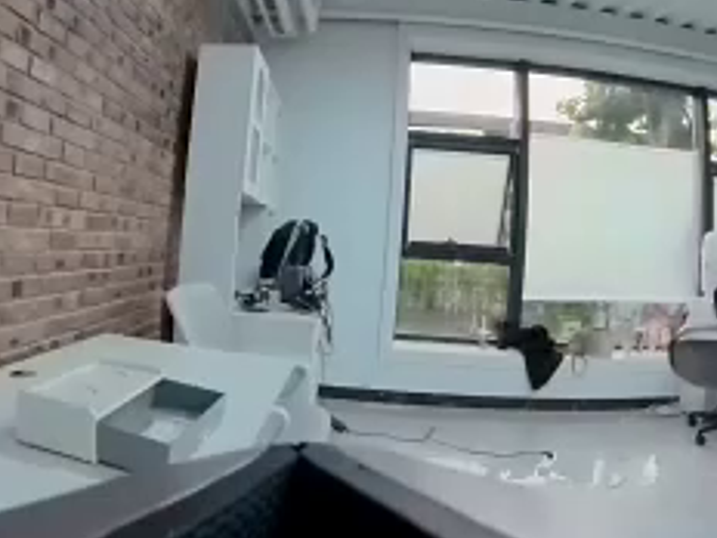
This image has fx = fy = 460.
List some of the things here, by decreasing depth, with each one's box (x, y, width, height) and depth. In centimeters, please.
1. black backpack: [260, 220, 74, 89]; 220.6 cm
2. white cabinet: [179, 43, 102, 254]; 192.9 cm
3. white desk: [232, 309, 99, 133]; 187.1 cm
4. white box: [15, 362, 211, 108]; 59.9 cm

